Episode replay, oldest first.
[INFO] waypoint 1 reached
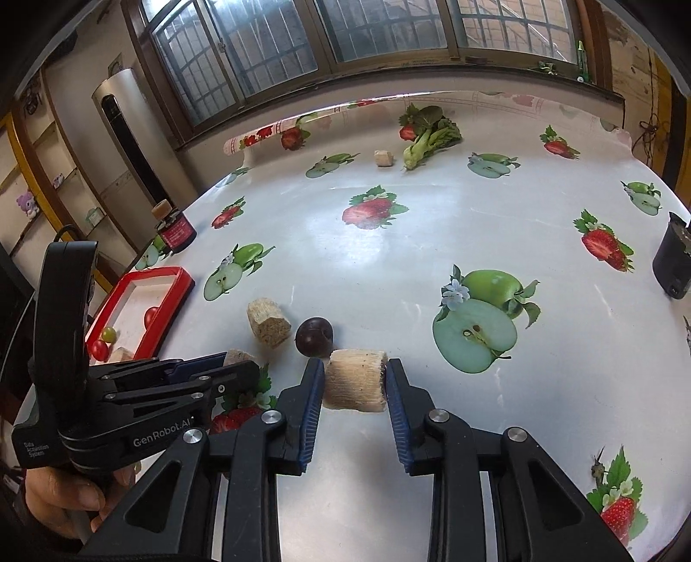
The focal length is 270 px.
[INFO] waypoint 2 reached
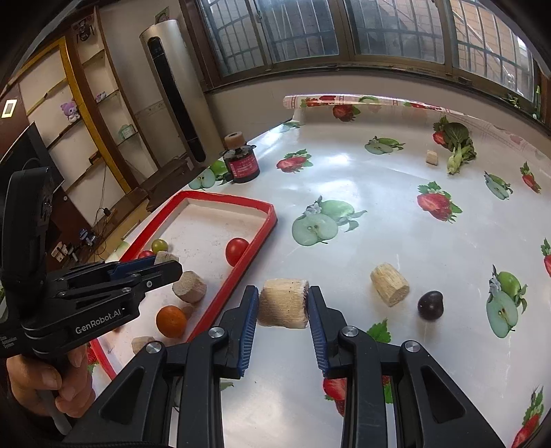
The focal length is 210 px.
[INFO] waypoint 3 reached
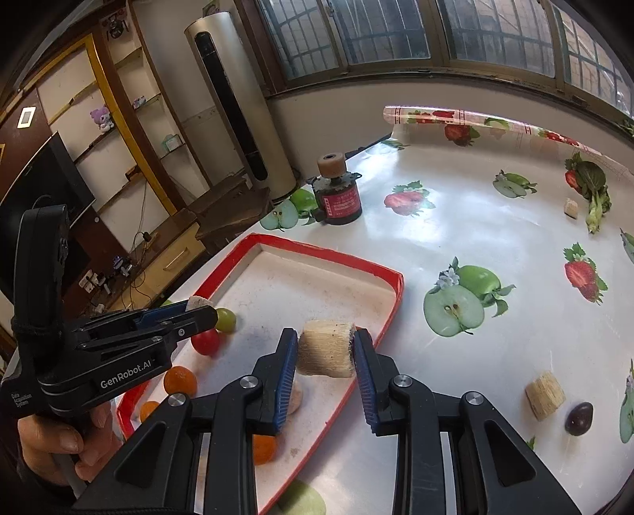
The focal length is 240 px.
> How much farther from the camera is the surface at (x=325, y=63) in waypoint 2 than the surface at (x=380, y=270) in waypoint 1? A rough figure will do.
0.79 metres.
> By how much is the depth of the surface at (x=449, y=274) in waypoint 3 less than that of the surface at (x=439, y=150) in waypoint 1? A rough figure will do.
0.13 metres.
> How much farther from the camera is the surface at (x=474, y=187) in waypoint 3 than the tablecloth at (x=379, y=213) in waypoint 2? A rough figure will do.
0.04 metres.
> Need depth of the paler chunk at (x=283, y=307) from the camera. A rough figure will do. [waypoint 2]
Around 0.12 metres.
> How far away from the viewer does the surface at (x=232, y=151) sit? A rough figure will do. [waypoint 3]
Around 1.84 metres.
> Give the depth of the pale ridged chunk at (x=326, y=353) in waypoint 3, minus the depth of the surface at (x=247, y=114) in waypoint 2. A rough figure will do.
-1.51 metres.
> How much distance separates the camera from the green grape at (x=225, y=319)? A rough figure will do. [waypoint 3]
Around 0.24 metres.
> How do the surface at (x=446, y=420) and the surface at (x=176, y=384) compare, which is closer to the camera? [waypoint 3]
The surface at (x=446, y=420).
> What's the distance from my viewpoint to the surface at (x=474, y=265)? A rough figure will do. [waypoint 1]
Around 0.20 metres.
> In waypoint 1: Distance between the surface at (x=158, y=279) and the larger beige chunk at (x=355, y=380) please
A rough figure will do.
Around 0.36 metres.
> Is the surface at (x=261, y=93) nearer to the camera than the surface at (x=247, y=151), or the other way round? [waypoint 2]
The surface at (x=247, y=151).
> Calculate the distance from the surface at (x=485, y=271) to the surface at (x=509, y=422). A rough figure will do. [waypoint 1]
Around 0.12 metres.
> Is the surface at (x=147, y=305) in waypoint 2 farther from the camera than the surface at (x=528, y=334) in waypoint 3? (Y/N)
Y.
